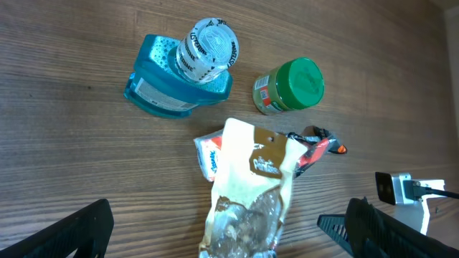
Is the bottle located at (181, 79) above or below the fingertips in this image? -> The bottle located at (181, 79) appears above the fingertips in the image.
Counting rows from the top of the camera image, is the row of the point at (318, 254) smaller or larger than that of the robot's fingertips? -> The row number is larger for the point at (318, 254).
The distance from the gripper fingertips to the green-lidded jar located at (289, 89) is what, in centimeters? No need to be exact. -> About 22 centimeters from the green-lidded jar located at (289, 89).
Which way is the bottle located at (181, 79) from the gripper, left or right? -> Should be left.
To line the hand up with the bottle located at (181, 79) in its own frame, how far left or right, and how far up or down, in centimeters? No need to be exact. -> The alignment correction needed for the bottle located at (181, 79) in the gripper's frame is 3 centimeters left and 3 centimeters up.
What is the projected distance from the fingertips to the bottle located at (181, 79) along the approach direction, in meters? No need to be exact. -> Estimated 0.09 meters.
